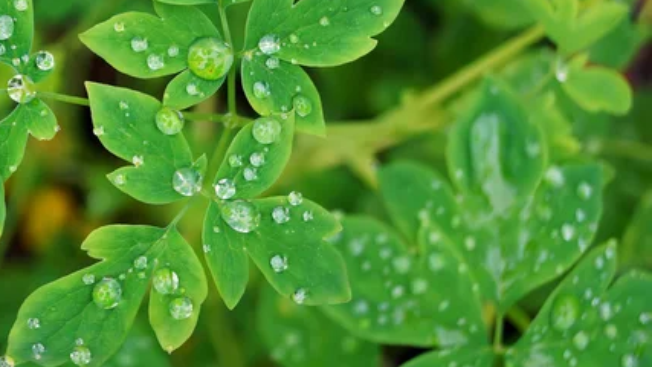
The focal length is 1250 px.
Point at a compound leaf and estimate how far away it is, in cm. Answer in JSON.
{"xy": [112, 298], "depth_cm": 12.5}
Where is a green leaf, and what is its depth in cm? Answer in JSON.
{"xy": [501, 198], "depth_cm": 14.8}
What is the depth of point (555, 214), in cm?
14.6
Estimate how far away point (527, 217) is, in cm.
14.7
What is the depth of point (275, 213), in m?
0.126
